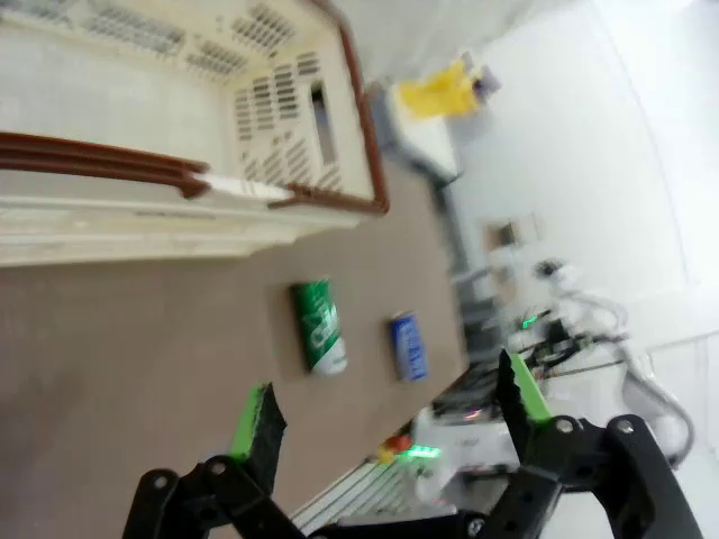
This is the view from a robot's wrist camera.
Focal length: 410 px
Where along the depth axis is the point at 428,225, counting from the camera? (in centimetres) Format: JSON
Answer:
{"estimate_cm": 112.1}
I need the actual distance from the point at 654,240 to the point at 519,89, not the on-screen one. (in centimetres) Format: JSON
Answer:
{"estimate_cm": 236.8}
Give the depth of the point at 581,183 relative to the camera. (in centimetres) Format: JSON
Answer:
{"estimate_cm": 404.4}
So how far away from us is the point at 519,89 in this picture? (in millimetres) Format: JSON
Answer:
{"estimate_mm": 4284}
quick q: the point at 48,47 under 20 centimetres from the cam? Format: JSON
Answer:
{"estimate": false}
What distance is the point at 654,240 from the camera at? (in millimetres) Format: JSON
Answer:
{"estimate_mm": 3627}
